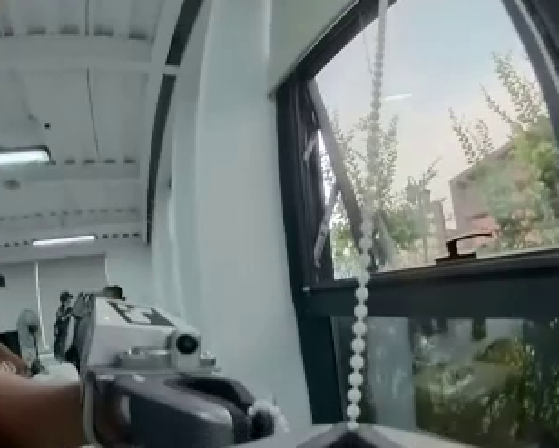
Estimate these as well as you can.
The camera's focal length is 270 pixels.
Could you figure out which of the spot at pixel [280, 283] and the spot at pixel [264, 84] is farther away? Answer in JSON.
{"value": "spot at pixel [264, 84]"}
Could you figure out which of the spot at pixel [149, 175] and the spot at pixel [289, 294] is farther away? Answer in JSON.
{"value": "spot at pixel [149, 175]"}
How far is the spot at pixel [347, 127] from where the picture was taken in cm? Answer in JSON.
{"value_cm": 88.2}
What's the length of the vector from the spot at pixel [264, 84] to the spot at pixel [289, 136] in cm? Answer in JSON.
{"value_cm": 22.2}
